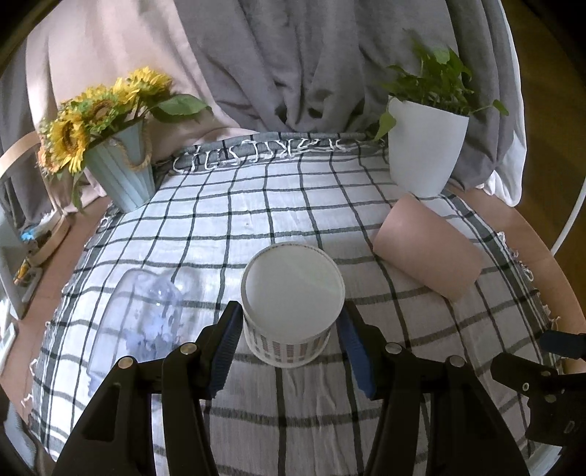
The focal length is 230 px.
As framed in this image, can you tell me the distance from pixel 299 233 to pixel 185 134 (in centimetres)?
36.2

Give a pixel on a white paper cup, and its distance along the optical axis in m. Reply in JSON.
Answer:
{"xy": [291, 309], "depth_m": 0.094}

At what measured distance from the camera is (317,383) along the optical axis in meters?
0.15

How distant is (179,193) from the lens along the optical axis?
381 mm

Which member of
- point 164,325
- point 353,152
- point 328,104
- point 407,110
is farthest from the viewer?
point 353,152

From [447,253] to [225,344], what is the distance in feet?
0.62

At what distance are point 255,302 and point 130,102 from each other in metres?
0.37

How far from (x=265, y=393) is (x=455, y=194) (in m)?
0.41

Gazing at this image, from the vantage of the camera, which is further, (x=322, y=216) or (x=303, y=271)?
(x=322, y=216)

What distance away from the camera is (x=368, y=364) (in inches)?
2.68

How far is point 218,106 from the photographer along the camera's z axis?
0.43 metres

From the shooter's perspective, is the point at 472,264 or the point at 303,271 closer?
the point at 303,271

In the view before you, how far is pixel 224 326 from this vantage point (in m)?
0.09

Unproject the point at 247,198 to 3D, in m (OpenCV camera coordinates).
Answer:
(-0.067, -0.078, 0.341)

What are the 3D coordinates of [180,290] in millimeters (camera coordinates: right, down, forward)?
(-120, 46, 222)

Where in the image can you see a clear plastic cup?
(147, 315)

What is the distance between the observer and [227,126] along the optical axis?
0.45 metres

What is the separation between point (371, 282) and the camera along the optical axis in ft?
0.71

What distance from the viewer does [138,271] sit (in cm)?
24.2

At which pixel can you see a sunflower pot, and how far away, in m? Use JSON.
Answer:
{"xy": [121, 172], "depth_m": 0.299}
